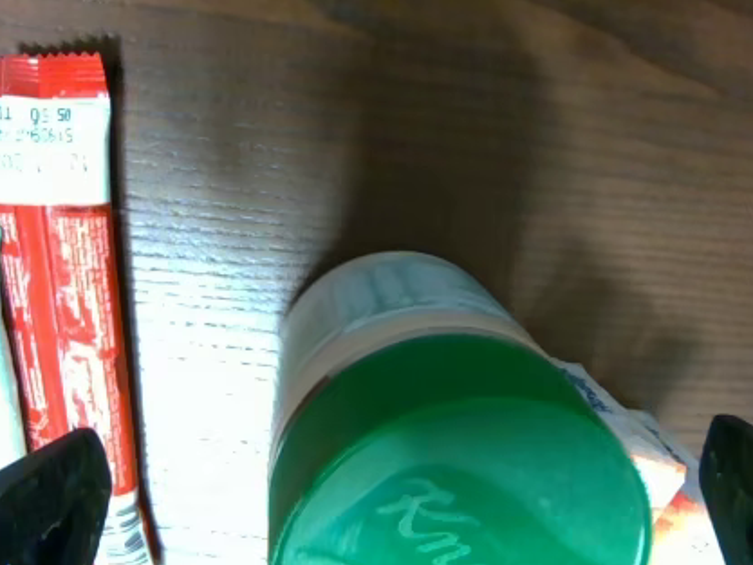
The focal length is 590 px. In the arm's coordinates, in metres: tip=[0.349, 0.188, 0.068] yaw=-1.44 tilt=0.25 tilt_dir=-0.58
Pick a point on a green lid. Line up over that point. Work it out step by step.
Green lid: pixel (457, 481)
Spot straight below the gripper: (392, 476)
Error right in the picture ≈ 0.009 m
Error up in the picture ≈ 0.004 m
Picture right, in the arm's axes = (cos(yaw), sin(yaw)) = (cos(-1.44), sin(-1.44)) = (0.130, -0.991)
Picture up, in the arm's axes = (-sin(yaw), cos(yaw)) = (0.991, 0.130)
Move = error right * picture right + error up * picture up = 0.009 * (0.130, -0.991) + 0.004 * (0.991, 0.130) = (0.005, -0.008) m
Goal = tip + move = (0.349, 0.188) + (0.005, -0.008) = (0.354, 0.180) m
Distance to move = sqrt(0.005^2 + (-0.008)^2) = 0.009 m
Already lined up (within 0.02 m)? 0.009 < 0.02, so yes
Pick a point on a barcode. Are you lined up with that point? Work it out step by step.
Barcode: pixel (123, 553)
Spot straight below the gripper: (392, 476)
Error right in the picture ≈ -0.069 m
Error up in the picture ≈ -0.069 m
Picture right, in the arm's axes = (cos(yaw), sin(yaw)) = (cos(-1.44), sin(-1.44)) = (0.130, -0.991)
Picture up, in the arm's axes = (-sin(yaw), cos(yaw)) = (0.991, 0.130)
Move = error right * picture right + error up * picture up = -0.069 * (0.130, -0.991) + (-0.069) * (0.991, 0.130) = (-0.077, 0.059) m
Goal = tip + move = (0.349, 0.188) + (-0.077, 0.059) = (0.272, 0.247) m
Distance to move = sqrt((-0.077)^2 + 0.059^2) = 0.097 m
Lined up (within 0.02 m)? 0.097 >= 0.02, so no
